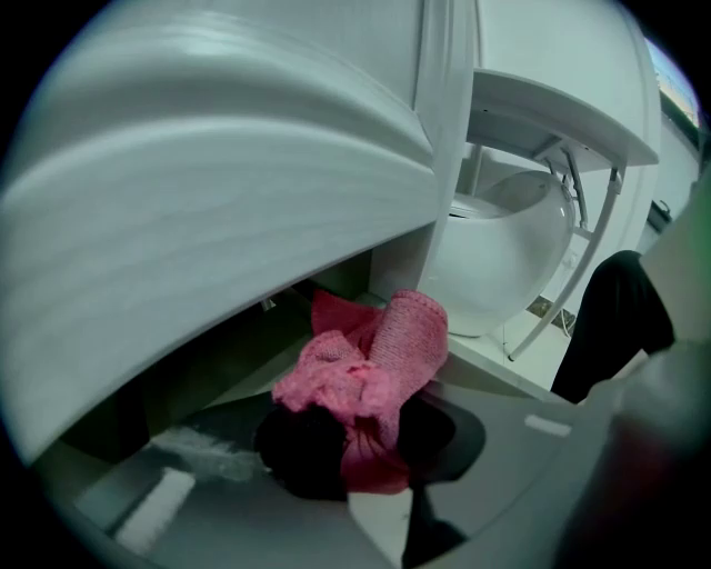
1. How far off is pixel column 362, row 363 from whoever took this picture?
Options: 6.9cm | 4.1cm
6.9cm
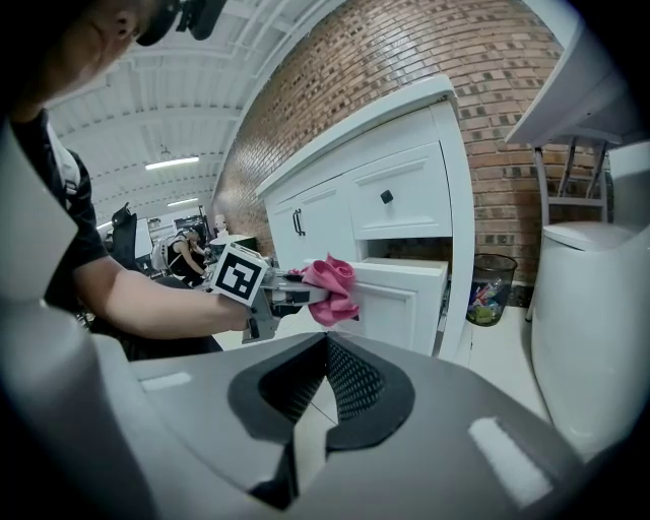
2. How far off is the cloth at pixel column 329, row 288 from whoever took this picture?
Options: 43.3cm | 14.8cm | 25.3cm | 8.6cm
25.3cm
